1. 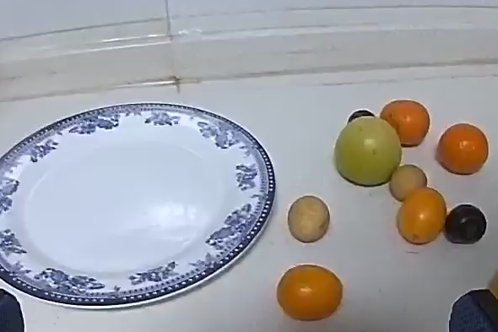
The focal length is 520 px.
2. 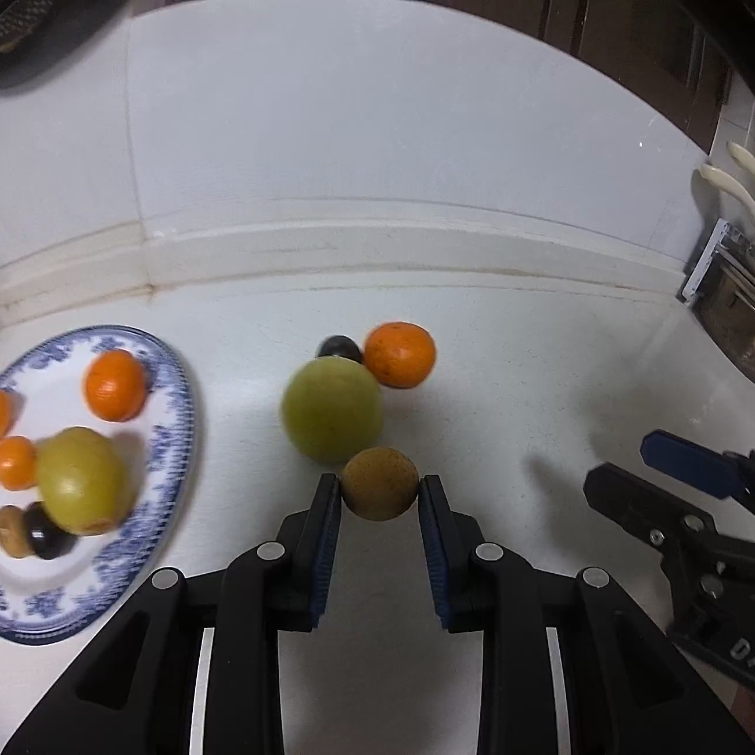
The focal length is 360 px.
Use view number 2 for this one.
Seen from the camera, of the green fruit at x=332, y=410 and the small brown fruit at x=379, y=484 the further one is the green fruit.
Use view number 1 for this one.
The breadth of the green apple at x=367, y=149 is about 4.8 cm.
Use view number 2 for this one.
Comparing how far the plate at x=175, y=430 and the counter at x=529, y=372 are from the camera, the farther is the counter.
